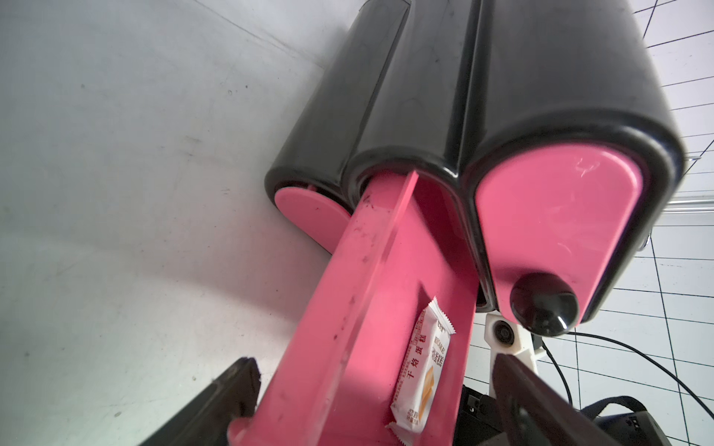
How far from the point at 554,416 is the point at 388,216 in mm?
72

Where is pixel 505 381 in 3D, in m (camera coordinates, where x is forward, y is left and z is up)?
(0.085, -0.048, -0.051)

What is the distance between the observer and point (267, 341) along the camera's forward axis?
0.164m

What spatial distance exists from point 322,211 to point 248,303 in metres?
0.071

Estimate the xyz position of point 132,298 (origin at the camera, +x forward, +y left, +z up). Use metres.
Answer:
(0.106, 0.099, -0.030)

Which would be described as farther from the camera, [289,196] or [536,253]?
[289,196]

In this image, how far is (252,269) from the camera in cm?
15.4

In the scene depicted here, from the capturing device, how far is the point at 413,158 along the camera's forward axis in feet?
0.318

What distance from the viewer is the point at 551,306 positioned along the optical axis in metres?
0.119

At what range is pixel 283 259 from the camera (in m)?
0.174

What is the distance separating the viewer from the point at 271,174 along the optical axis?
0.447 feet

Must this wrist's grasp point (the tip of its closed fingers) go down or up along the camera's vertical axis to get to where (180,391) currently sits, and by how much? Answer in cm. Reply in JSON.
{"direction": "down", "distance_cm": 2.6}

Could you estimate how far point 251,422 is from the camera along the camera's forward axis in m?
0.071

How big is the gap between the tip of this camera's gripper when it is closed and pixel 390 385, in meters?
0.078

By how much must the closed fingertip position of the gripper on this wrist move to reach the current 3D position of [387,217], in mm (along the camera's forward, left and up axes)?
(5, -9, 53)

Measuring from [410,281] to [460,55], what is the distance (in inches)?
4.77

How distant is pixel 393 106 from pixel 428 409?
0.178 metres

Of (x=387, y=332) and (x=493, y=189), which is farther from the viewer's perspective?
(x=387, y=332)

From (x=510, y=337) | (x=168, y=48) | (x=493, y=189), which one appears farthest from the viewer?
(x=510, y=337)

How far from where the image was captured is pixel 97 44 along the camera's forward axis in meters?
0.097

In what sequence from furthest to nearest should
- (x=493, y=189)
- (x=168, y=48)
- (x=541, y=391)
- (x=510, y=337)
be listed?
1. (x=510, y=337)
2. (x=168, y=48)
3. (x=493, y=189)
4. (x=541, y=391)

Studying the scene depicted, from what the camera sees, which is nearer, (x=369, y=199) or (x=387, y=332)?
(x=369, y=199)

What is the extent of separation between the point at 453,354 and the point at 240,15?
0.258 m

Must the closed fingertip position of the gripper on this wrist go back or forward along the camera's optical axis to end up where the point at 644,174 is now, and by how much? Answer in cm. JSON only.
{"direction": "back", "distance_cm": 2.2}

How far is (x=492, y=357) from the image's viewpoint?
0.707ft

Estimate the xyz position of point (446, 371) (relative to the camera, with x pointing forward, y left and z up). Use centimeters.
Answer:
(18.8, -6.1, -10.5)

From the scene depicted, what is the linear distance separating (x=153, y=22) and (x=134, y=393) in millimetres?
152
